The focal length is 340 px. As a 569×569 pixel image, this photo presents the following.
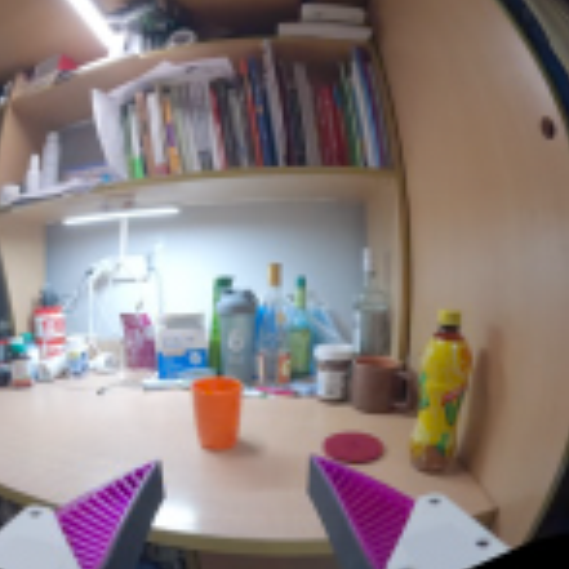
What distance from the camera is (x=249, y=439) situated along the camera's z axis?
0.490m

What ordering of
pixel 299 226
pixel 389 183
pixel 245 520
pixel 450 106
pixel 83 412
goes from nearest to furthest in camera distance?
1. pixel 245 520
2. pixel 450 106
3. pixel 83 412
4. pixel 389 183
5. pixel 299 226

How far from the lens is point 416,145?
1.889ft

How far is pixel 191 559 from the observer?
0.435 metres

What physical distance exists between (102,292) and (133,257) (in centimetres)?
17.1

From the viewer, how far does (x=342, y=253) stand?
3.376ft

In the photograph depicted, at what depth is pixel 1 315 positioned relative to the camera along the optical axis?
2.686 feet

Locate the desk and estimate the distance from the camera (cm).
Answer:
(71, 450), 38.7 cm

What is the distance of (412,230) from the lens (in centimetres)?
65.1

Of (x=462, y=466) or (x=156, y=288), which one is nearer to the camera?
(x=462, y=466)

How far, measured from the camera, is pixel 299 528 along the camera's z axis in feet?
0.914

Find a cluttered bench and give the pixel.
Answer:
(168, 462)

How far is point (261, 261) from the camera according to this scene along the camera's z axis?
103.0cm

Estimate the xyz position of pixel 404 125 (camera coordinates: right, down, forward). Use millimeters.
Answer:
(258, -334, 615)

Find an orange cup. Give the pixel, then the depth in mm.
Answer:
(218, 412), 440 mm

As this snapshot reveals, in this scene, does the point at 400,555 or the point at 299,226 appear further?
the point at 299,226

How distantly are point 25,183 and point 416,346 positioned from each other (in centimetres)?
107.6

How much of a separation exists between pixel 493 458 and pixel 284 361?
1.632ft

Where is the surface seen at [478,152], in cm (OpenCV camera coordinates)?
(26.6, -18.4, 37.2)

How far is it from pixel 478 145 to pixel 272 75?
1.497 feet
